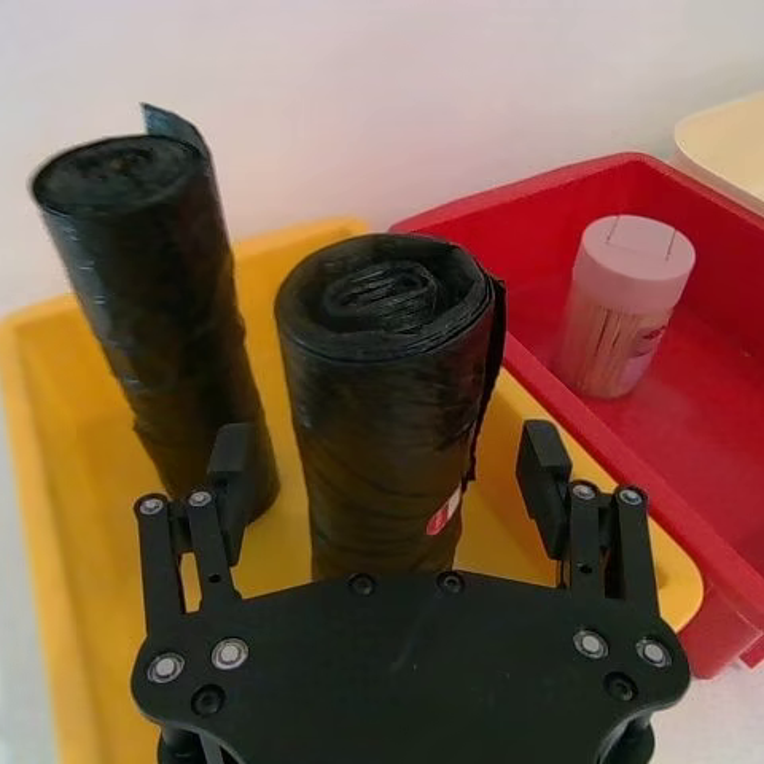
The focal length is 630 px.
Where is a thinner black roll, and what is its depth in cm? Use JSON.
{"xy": [145, 304], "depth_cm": 18.1}
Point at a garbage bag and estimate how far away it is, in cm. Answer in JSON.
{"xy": [382, 400], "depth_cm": 12.6}
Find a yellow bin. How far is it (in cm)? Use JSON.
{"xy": [50, 462], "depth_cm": 23.9}
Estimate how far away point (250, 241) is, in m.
0.309
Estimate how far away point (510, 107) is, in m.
0.405
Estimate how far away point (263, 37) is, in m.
0.305
